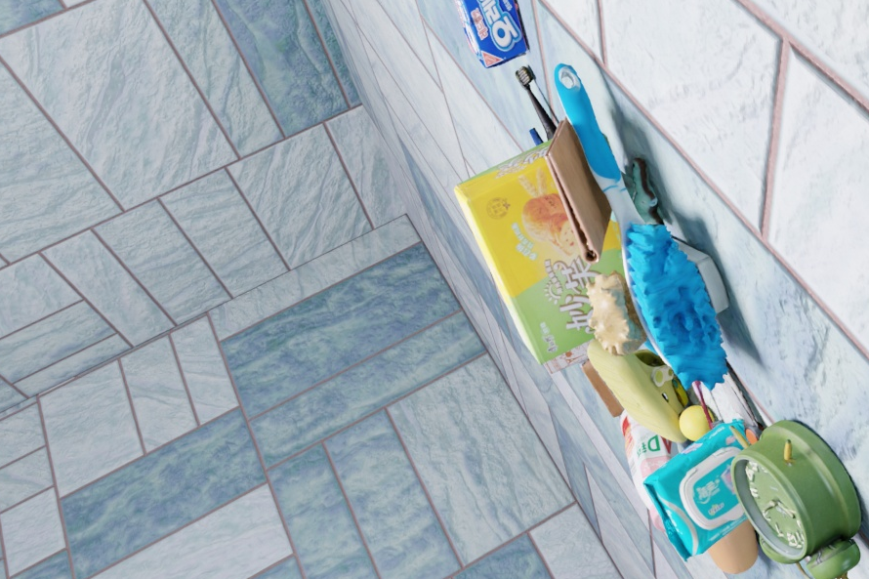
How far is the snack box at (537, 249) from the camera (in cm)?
96.2
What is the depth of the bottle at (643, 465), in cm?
115.1
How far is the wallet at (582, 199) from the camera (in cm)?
83.5
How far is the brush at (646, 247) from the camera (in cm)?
81.5
